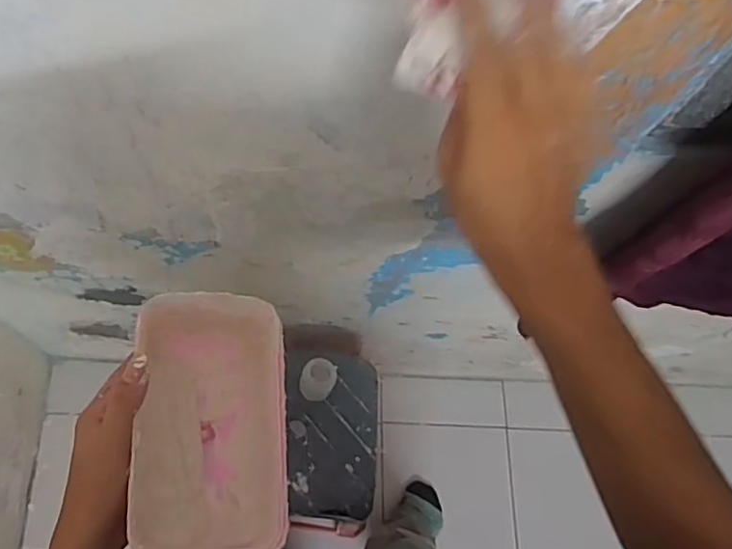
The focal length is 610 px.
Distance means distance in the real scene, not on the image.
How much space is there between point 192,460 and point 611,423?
0.973 ft

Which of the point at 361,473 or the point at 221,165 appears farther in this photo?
the point at 361,473

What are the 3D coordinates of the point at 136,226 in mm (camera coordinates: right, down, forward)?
(-290, -61, 726)

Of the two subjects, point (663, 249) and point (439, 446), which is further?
point (439, 446)

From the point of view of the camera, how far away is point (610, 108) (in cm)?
54.0

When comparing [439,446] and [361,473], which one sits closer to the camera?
[361,473]

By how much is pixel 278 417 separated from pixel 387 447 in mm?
1037

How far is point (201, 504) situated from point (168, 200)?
35.2cm

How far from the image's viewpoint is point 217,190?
64.4 cm

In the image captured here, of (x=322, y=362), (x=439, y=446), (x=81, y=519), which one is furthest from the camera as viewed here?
(x=439, y=446)

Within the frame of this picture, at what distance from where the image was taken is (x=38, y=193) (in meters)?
0.657

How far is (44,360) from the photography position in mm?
1282

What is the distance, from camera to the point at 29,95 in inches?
19.26

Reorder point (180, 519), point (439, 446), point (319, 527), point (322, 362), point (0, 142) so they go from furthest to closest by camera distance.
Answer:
point (439, 446) > point (319, 527) > point (322, 362) > point (0, 142) > point (180, 519)

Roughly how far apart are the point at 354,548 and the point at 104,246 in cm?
89.7

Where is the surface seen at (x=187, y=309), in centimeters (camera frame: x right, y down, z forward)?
(-14.8, 2.8, 48.1)

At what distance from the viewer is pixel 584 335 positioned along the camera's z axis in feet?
1.239

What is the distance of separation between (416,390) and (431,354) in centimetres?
9.7

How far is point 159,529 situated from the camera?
0.423 metres

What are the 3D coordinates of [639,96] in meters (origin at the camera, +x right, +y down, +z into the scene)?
(0.217, -0.144, 0.528)

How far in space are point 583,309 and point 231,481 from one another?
0.290m

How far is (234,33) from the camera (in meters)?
0.431

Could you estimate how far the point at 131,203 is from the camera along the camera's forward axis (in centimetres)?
66.4
